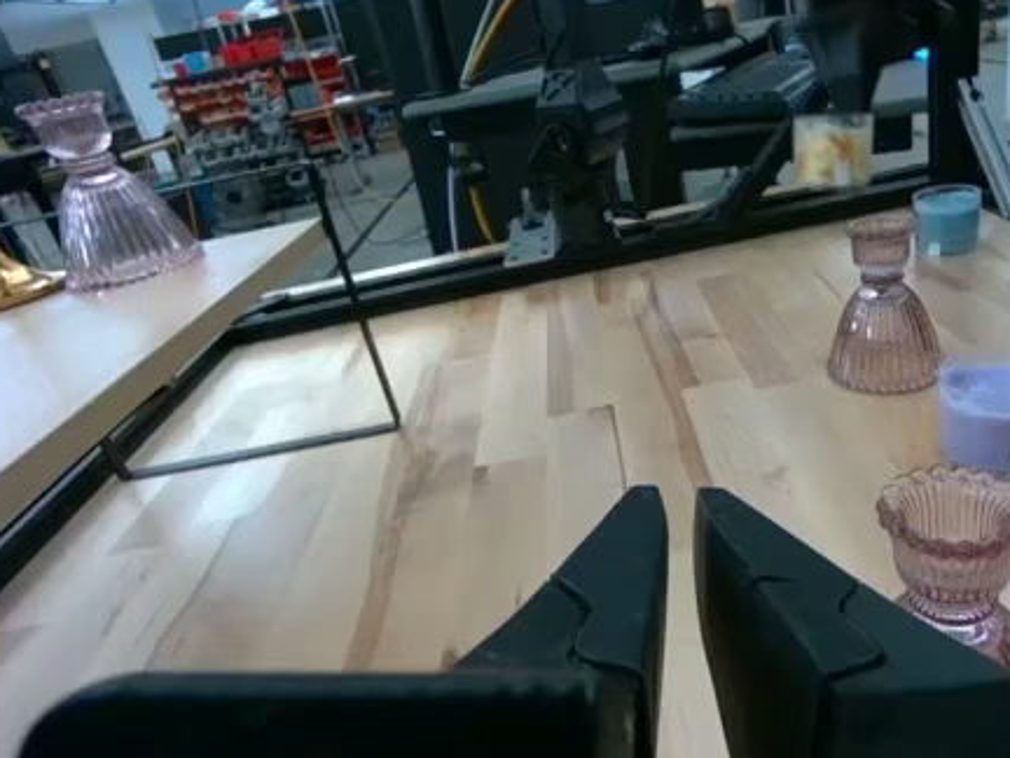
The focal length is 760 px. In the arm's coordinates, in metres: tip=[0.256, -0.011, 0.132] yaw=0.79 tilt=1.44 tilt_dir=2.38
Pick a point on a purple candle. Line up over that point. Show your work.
Purple candle: pixel (994, 391)
Going straight down, the gripper lands: below the image
Gap right in the image ≈ 0.142 m
Gap up in the image ≈ 0.208 m
Image right, in the arm's axes = (cos(yaw), sin(yaw)) = (cos(0.79), sin(0.79)) = (0.704, 0.710)
Image up, in the arm's axes = (-sin(yaw), cos(yaw)) = (-0.710, 0.704)
Move = gap right × image right + gap up × image up = 0.142 × (0.704, 0.710) + 0.208 × (-0.710, 0.704) = (-0.048, 0.247) m
New position = tip + move = (0.256, -0.011) + (-0.048, 0.247) = (0.208, 0.236) m
Length of the move = √((-0.048)² + 0.247²) = 0.252 m
Lined up already (within 0.02 m)? 0.252 ≥ 0.02, so no
